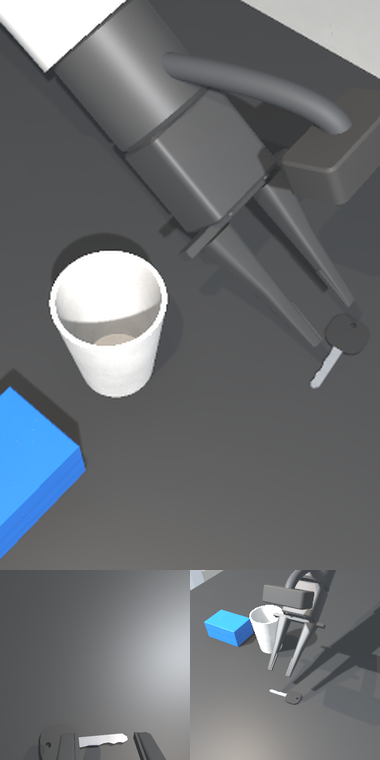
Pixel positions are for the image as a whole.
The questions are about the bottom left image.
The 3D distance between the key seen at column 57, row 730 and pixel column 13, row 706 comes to 3.9 centimetres.
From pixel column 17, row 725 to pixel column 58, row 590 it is 13.3 centimetres.
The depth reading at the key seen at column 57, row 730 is 16.2 centimetres.
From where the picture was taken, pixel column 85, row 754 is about 15.9 centimetres away.
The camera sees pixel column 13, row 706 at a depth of 17.0 centimetres.
